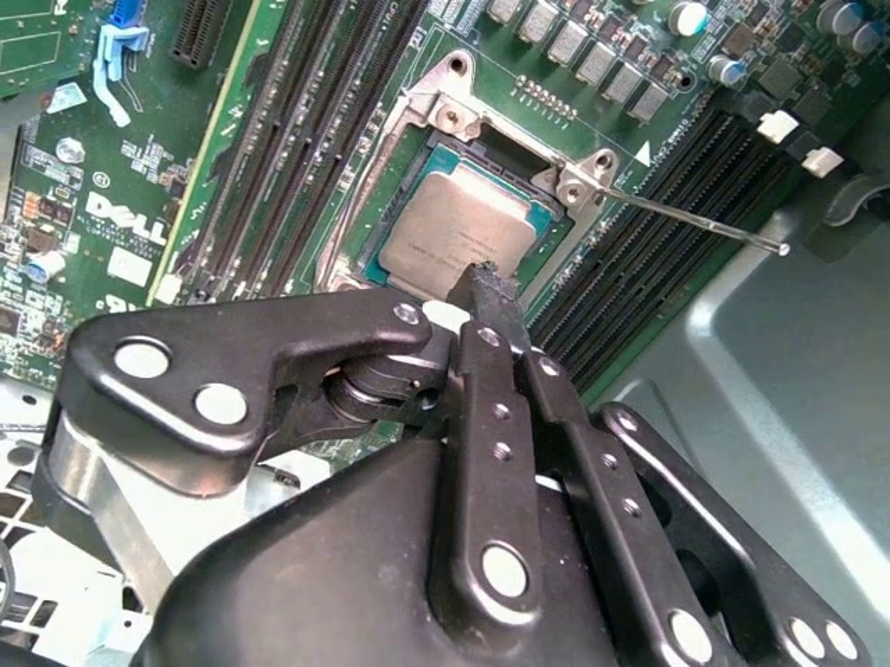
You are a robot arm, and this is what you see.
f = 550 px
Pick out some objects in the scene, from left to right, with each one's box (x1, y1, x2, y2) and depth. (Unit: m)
- green motherboard: [0, 0, 890, 402]; 0.170 m
- silver cylindrical capacitor: [24, 252, 65, 285]; 0.185 m
- silver cylindrical capacitor: [56, 138, 86, 164]; 0.170 m
- blue plastic clip: [93, 24, 150, 128]; 0.142 m
- black RAM slot: [171, 0, 234, 69]; 0.145 m
- black RAM slot: [185, 0, 317, 282]; 0.184 m
- black RAM slot: [210, 0, 349, 288]; 0.153 m
- black RAM slot: [235, 0, 389, 285]; 0.167 m
- black RAM slot: [261, 0, 428, 296]; 0.160 m
- metal CPU socket bracket: [317, 50, 619, 293]; 0.162 m
- black RAM slot: [533, 108, 793, 390]; 0.180 m
- silver cylindrical capacitor: [708, 56, 747, 88]; 0.158 m
- silver cylindrical capacitor: [837, 21, 886, 56]; 0.154 m

